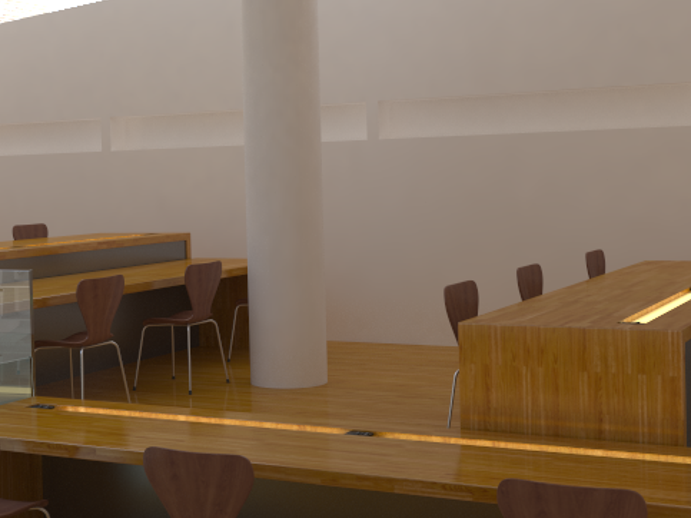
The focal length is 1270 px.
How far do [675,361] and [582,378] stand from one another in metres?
0.31

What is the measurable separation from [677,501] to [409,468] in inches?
31.8

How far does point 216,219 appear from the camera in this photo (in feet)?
30.2

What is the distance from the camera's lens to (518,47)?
8.19 metres

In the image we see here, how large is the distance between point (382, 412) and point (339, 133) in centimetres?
324

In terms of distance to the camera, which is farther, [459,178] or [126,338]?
[459,178]

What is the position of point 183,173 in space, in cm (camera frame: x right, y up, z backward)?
(-119, 63, -928)

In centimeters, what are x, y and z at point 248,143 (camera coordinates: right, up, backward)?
(-53, 63, -693)

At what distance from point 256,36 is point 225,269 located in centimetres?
149

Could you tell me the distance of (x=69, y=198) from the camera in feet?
31.9

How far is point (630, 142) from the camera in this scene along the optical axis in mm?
7956

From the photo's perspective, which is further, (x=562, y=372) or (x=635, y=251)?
(x=635, y=251)

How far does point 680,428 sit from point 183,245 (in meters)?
4.85

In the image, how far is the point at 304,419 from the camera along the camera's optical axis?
4.81m

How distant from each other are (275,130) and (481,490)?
3.41 meters

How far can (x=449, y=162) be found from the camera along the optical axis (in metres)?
8.43

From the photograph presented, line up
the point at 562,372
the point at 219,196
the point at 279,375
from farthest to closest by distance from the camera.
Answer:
1. the point at 219,196
2. the point at 279,375
3. the point at 562,372

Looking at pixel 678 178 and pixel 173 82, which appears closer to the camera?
pixel 678 178

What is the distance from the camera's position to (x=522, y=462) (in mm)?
4083

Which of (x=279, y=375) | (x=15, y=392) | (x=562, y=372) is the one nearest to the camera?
(x=562, y=372)

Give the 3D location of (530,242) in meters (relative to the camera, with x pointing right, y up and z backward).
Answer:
(1.16, 0.11, -8.25)

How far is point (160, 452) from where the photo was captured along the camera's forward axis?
3.90 meters

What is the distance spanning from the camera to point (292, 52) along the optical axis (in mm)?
6810
